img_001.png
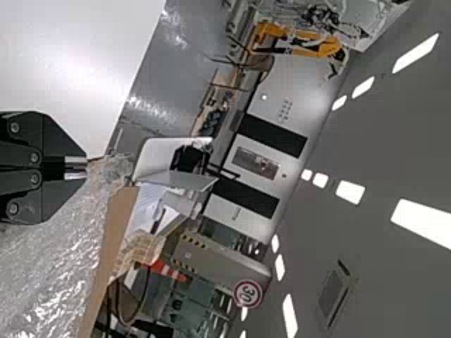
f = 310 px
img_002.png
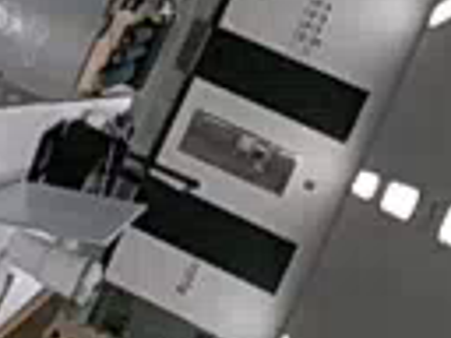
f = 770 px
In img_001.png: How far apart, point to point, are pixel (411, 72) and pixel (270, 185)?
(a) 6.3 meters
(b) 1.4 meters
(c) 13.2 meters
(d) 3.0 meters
a
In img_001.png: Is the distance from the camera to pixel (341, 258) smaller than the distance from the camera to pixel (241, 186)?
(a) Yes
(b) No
a
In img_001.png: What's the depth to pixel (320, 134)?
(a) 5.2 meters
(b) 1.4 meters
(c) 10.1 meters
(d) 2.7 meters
c
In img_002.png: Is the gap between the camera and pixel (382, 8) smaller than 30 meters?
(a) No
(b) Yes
b
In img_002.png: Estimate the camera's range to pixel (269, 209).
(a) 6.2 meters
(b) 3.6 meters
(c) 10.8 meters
c
